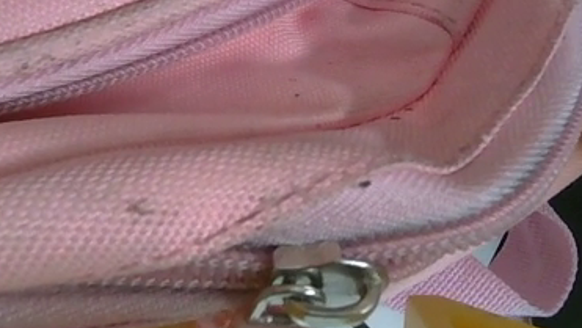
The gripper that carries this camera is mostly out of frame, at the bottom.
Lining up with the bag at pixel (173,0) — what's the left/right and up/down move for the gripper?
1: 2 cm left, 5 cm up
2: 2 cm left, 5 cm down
1
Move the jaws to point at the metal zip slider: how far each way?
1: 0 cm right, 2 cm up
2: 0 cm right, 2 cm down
1
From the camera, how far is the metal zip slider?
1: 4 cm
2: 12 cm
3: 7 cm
3
